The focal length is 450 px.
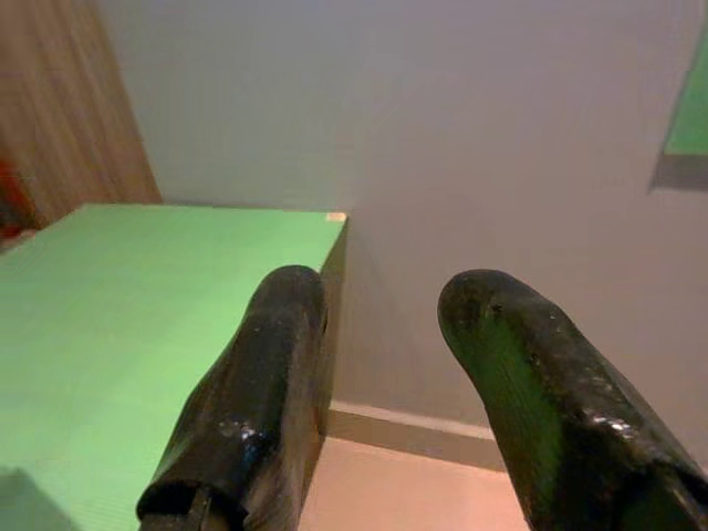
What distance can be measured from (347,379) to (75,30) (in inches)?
30.18

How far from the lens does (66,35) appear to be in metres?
0.780

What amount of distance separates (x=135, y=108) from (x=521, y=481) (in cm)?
70.7

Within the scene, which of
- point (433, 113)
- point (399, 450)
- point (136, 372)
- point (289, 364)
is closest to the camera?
point (289, 364)

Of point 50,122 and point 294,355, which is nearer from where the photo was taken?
point 294,355

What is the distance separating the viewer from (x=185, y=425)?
62mm

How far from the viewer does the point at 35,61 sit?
836mm

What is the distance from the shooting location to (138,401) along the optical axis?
35.1cm

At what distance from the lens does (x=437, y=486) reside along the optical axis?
2.632 ft

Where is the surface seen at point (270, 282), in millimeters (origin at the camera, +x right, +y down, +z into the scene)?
(-16, 4, 90)

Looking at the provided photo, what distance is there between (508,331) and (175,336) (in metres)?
0.391

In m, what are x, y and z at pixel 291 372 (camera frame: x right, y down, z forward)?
(-0.009, 0.016, 0.064)

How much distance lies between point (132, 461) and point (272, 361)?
30.5cm

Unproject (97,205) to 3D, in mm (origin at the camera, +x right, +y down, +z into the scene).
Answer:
(-402, -87, 706)

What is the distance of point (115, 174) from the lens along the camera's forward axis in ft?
3.031

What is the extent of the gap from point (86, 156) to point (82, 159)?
0.019 m

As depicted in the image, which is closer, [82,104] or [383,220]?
[383,220]

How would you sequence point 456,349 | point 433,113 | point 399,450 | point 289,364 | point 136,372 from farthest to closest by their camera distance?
1. point 399,450
2. point 433,113
3. point 136,372
4. point 456,349
5. point 289,364

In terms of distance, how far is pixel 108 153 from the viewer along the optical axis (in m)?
0.898

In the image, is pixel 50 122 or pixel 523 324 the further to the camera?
pixel 50 122

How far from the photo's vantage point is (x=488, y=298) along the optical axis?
83 mm

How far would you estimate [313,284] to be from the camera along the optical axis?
0.306 ft

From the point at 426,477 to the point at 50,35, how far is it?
1037 millimetres
